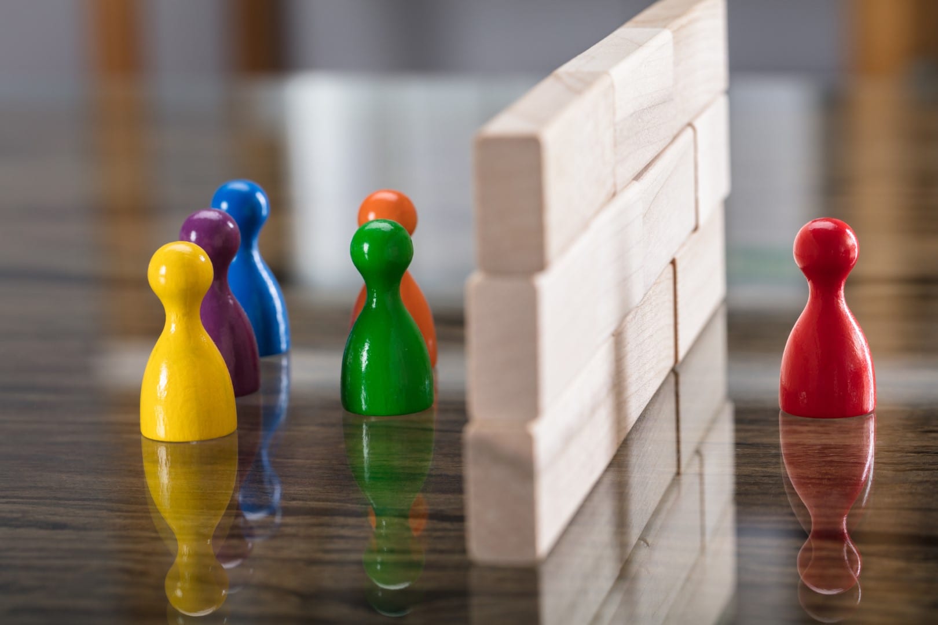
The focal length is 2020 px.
Work out whether the red game pawn at x=827, y=332 or the wooden block at x=576, y=295 is the more distant one. The red game pawn.
So how far away from us is the yellow game pawn at x=184, y=355 in this picture? ~13.4 inches.
Which is more close to camera, point x=604, y=504 or point x=240, y=366? Point x=604, y=504.
What is the depth value of the green game pawn at x=384, y=332? ~13.8 inches.
Give the depth of the purple game pawn at x=222, y=298 relative to the camera. ~14.5 inches.
Point x=764, y=317 — depth? ~16.0 inches.
